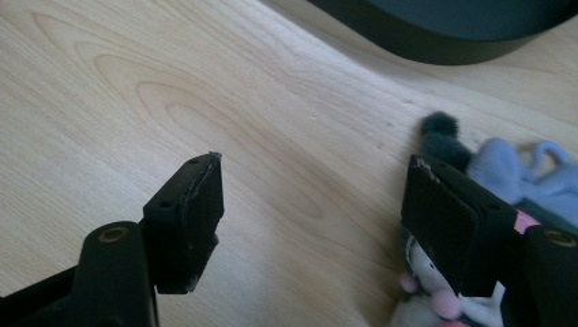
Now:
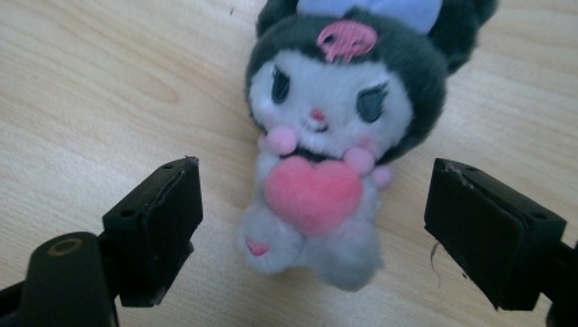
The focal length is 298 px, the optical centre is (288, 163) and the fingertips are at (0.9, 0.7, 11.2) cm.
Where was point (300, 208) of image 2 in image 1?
out of view
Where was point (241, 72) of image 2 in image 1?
[381, 200]
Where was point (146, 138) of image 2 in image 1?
[286, 244]
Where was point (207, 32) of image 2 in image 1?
[356, 160]
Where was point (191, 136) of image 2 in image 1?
[327, 250]
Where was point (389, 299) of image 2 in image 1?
out of view
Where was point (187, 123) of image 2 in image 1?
[326, 237]
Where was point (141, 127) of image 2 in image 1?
[284, 234]
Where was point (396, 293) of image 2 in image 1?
out of view
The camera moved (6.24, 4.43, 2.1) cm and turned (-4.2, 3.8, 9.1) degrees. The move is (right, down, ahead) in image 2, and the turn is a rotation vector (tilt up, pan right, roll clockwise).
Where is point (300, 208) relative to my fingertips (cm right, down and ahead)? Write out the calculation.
Same point in image 1: out of view, so can't triangulate
Depth by eye ≈ 9.5 cm
Right of the camera = (x - centre x) × depth / focal length = (300 - 288) × 9.5 / 298 = 0.4 cm
Down from the camera = (y - centre y) × depth / focal length = (208 - 163) × 9.5 / 298 = 1.4 cm
Offset = (right, down, depth) - fingertips = (0.4, 1.4, 9.5) - (0.9, 0.7, 11.2) = (-0.5, 0.7, -1.7) cm
Between the fingers? yes
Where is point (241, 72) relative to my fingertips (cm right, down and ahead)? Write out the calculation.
Same point in image 1: (381, 200)
Lens distortion: small
With the camera's turn undone = (381, 200) rotated by (4.2, -3.8, -9.1) degrees = (362, 164)
Shift in x = 362 - 241 = 121 px
Pixels from centre = 362 - 288 = 74 px
Depth = (focal length × move right - pixels from centre × move ahead) / shift = (298 × 6.24 - 74 × 2.1) / 121 = (1859.52 - 155.4) / 121 = 1704.12 / 121 = 14.1 cm
Right of the camera = (x - centre x) × depth / focal length = (241 - 288) × 14.1 / 298 = -2.2 cm
Down from the camera = (y - centre y) × depth / focal length = (72 - 163) × 14.1 / 298 = -4.3 cm
Offset = (right, down, depth) - fingertips = (-2.2, -4.3, 14.1) - (0.9, 0.7, 11.2) = (-3.1, -5.0, 2.9) cm
Between the fingers? no
